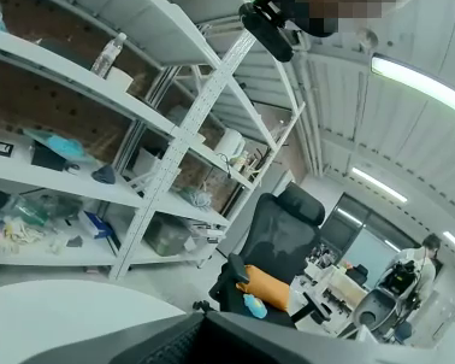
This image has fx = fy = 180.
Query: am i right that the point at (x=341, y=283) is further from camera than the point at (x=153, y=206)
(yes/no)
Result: yes
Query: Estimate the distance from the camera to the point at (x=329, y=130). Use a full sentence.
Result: Along the camera's viewing axis, the point at (x=329, y=130) is 3.16 meters out.
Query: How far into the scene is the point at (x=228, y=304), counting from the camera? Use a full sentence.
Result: The photo places the point at (x=228, y=304) at a depth of 0.69 meters.
